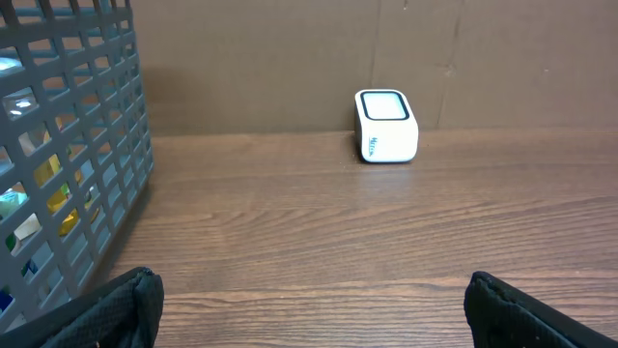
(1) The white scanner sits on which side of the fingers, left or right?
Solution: right
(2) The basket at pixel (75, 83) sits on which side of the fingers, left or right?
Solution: left
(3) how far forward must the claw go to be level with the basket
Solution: around 17.1 centimetres
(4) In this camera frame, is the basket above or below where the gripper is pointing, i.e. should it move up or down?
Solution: up
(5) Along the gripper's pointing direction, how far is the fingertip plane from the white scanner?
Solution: around 39.9 centimetres
